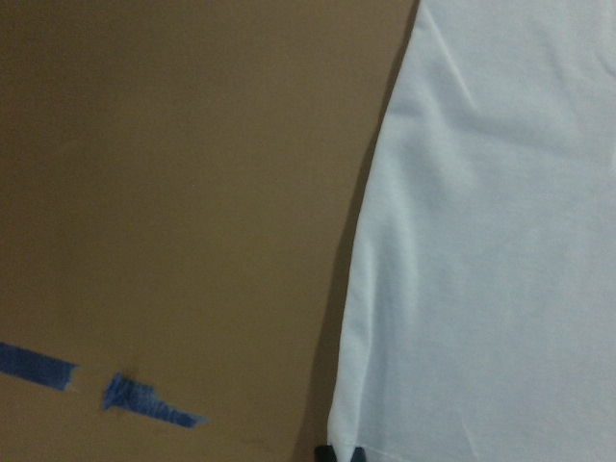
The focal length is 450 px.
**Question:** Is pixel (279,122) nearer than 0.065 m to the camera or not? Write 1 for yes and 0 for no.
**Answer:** 0

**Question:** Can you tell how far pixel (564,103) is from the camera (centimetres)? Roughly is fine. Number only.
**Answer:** 16

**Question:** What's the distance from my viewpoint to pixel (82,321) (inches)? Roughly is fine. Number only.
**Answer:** 6

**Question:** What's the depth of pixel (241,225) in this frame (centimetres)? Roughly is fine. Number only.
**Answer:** 16

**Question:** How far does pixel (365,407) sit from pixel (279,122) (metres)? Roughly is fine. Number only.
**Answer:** 0.11

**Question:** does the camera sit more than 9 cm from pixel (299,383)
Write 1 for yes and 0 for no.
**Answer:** 1

